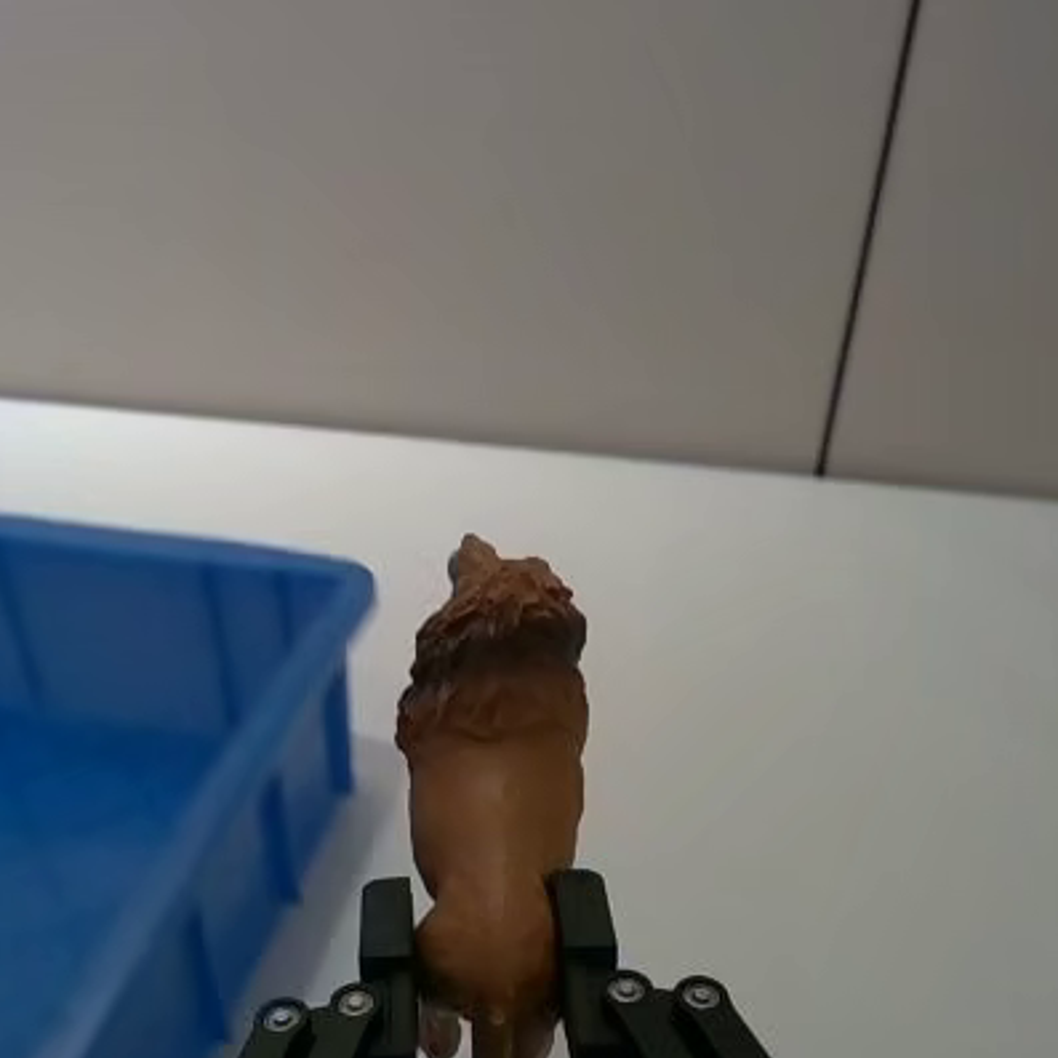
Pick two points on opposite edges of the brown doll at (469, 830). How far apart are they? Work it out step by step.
Physical size ≈ 2.7 cm
Edge pixels: (411, 830), (576, 830)
Size in pixels = 576 - 411 = 165 px
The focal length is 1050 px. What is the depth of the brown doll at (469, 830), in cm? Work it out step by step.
Depth = focal length × physical size / size in pixels = 1050 × 2.7 / 165 = 17.2 cm
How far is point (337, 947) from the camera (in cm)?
28.0
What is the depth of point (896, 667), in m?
0.391
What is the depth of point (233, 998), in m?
0.259
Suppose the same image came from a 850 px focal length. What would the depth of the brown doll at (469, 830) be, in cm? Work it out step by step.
Depth = focal length × physical size / size in pixels = 850 × 2.7 / 165 = 13.9 cm
